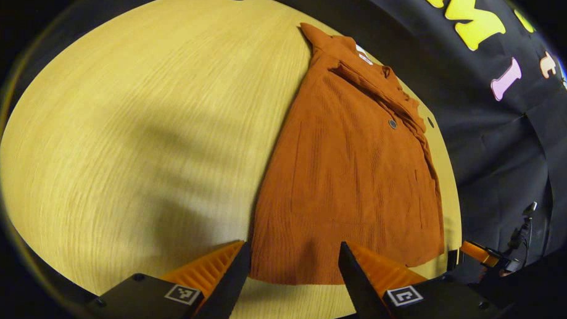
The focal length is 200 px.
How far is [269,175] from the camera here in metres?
0.167

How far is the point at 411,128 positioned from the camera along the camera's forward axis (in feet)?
1.263

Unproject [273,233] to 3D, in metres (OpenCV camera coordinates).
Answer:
(-0.009, 0.067, 0.147)

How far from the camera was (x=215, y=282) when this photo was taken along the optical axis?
0.261 ft

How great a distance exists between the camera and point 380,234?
8.14 inches

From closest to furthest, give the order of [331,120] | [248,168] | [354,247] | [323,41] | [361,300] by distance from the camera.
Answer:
[361,300]
[354,247]
[248,168]
[331,120]
[323,41]

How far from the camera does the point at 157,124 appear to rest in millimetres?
134

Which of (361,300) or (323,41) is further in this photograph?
(323,41)

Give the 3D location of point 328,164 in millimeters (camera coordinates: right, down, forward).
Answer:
(48, 6, 208)

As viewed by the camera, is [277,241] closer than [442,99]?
Yes

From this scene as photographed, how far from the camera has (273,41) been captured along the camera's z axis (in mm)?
272

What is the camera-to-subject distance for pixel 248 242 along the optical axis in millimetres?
137

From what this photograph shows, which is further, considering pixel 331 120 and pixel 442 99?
pixel 442 99

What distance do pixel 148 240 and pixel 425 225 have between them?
1.315 feet

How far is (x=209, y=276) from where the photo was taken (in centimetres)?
8.5

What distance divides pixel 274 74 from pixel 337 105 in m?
0.102

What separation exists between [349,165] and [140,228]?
0.222 meters

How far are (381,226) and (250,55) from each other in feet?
1.001

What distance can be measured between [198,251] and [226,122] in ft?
0.405

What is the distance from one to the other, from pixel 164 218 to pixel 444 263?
1.867ft

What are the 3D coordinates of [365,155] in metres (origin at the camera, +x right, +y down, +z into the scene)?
(0.111, -0.006, 0.252)

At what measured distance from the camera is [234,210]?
0.469 feet

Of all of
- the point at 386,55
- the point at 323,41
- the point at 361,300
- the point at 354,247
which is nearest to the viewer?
the point at 361,300
